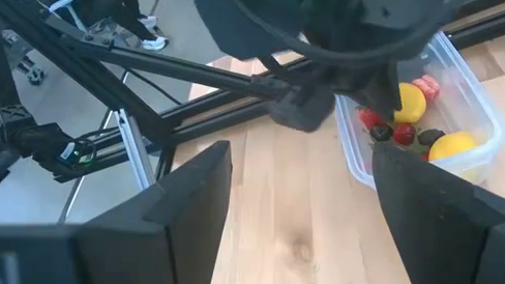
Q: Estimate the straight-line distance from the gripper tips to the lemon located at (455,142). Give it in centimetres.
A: ~25.0 cm
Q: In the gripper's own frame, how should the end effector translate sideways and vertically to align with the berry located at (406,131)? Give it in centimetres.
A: right 13.0 cm / down 9.1 cm
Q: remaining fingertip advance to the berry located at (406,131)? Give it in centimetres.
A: ~22.7 cm
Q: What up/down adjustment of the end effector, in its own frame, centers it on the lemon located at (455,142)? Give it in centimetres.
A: down 8.0 cm
